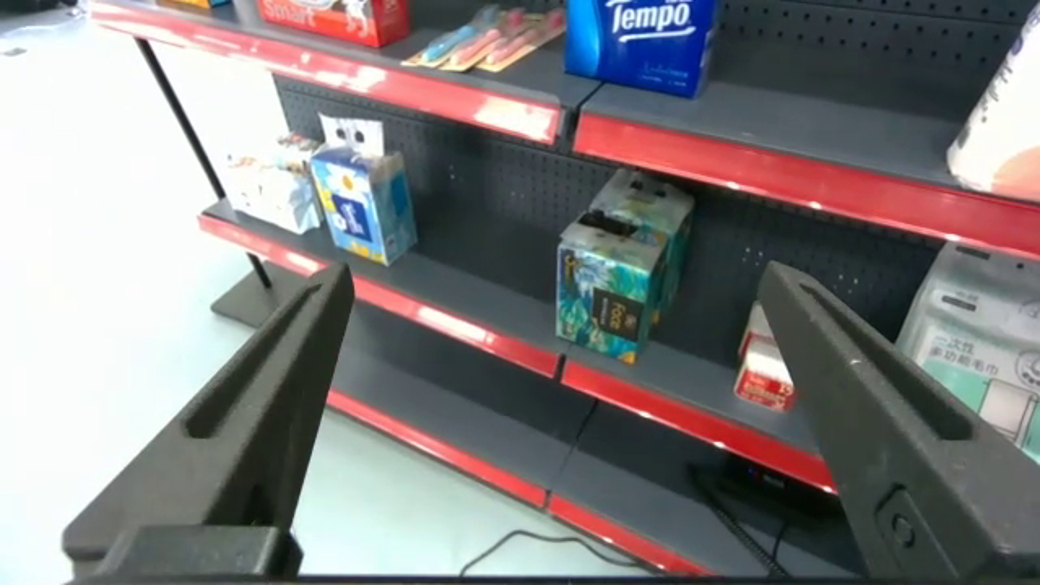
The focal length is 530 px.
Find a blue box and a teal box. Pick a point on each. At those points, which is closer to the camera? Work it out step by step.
Blue box: pixel (637, 39), depth ≈ 55.6 cm
Teal box: pixel (608, 265), depth ≈ 69.4 cm
Compare the depths: 55.6 < 69.4
Answer: blue box
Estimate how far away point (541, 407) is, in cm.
114.2
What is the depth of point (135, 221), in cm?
188.8
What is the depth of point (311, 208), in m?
1.01
